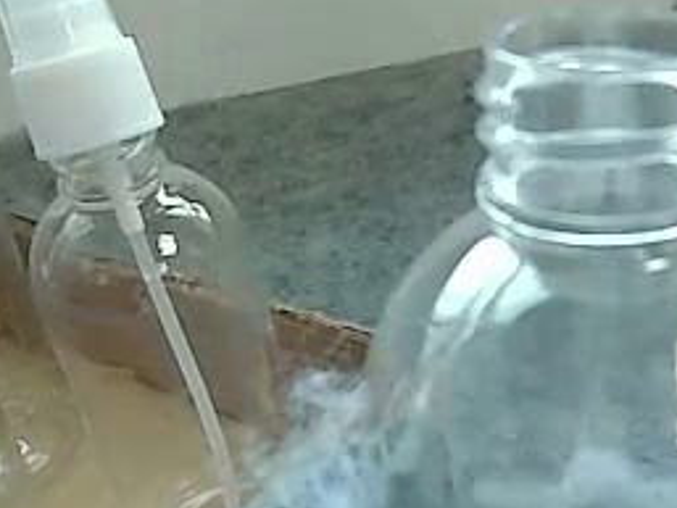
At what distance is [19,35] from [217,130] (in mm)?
243

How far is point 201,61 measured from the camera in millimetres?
460

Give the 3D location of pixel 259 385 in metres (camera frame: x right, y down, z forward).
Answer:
(-0.016, 0.028, 0.253)

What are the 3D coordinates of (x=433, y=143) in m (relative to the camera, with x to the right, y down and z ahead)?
(0.034, -0.039, 0.423)

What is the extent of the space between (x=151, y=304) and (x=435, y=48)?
10.54 inches

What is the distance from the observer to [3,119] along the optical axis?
0.462 metres

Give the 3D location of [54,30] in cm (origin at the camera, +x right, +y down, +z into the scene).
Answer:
(-4.8, -3.8, 21.2)

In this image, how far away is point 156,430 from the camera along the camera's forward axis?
0.246 m

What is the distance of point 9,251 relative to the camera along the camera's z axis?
0.339m

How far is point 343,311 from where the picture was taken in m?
0.351

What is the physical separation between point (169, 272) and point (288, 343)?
0.202ft

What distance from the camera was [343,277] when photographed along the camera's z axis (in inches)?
14.34

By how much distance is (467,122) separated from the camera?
431mm

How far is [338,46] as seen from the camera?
0.464m

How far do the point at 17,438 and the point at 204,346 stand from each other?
0.107 metres

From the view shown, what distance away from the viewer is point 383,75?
473 mm
